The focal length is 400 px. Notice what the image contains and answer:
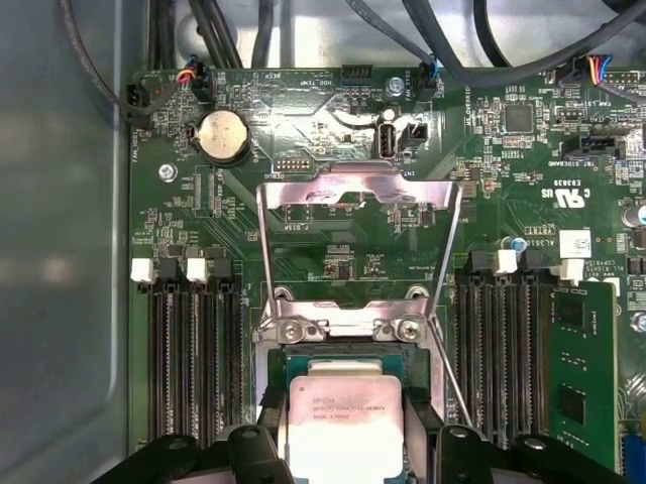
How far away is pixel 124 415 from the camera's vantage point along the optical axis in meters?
0.160

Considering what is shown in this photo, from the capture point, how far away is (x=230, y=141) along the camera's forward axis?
6.26 inches

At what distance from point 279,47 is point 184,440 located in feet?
0.533

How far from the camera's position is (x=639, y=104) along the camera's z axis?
6.56 inches

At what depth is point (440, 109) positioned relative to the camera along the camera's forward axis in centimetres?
16.7

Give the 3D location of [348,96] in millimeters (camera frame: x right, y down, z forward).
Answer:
(12, -63, 166)

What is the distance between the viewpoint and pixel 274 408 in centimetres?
13.5

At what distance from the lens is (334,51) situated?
0.592 ft

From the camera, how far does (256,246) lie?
0.164 metres

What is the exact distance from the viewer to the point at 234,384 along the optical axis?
0.160 meters

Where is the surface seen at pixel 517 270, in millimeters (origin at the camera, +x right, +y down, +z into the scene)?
(76, 9, 154)

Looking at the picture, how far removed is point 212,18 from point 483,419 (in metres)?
0.207

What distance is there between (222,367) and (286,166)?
3.36 inches

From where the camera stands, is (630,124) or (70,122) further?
(630,124)

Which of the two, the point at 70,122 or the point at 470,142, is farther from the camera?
the point at 470,142

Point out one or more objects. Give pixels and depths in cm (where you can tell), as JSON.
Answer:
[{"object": "green motherboard", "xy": [303, 112], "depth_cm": 16.6}, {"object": "cpu cover", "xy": [357, 189]}]

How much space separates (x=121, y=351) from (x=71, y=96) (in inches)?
3.76
